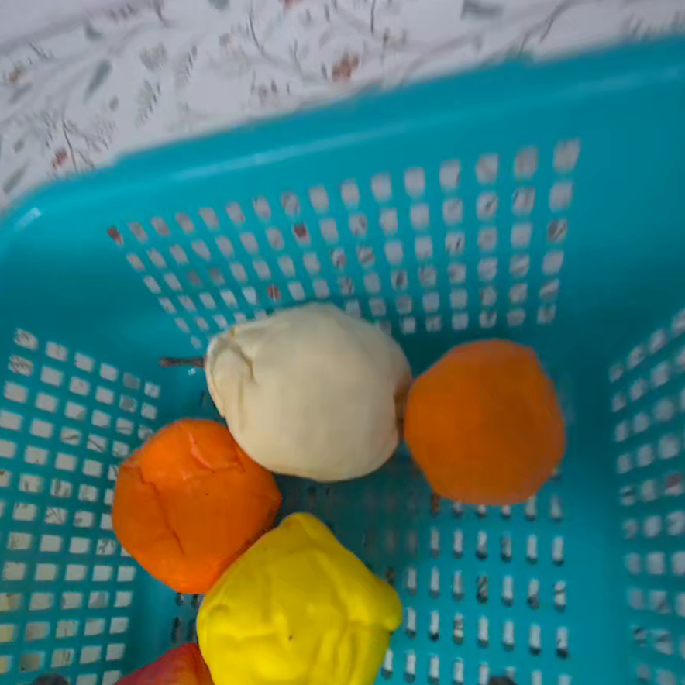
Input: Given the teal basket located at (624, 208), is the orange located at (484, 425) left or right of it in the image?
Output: left
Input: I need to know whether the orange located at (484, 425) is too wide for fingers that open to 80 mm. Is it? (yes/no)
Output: no
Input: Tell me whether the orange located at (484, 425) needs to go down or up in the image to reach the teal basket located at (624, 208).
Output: up
